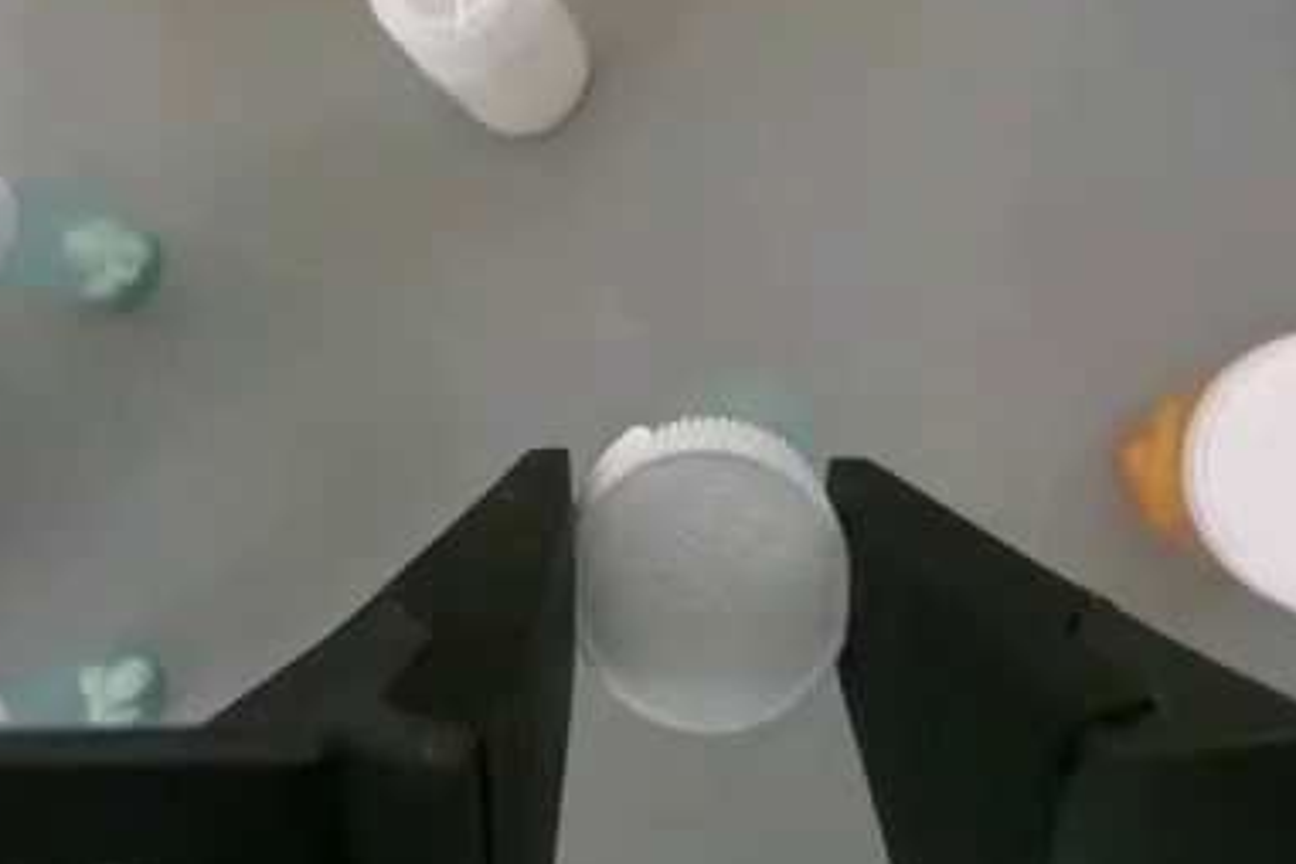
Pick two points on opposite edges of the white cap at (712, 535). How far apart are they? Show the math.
Physical span ~ 2.9 cm
Endpoints: (712, 416), (712, 733)
Span in pixels = 733 - 416 = 317 px
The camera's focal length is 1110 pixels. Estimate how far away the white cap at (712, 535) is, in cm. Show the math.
Distance = focal length * physical span / span in pixels = 1110 * 2.9 / 317 = 10.2 cm
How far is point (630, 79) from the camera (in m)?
0.254
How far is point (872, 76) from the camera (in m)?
0.243
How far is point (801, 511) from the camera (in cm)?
9.7
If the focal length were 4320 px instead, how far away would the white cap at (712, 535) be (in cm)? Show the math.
Distance = focal length * physical span / span in pixels = 4320 * 2.9 / 317 = 39.5 cm
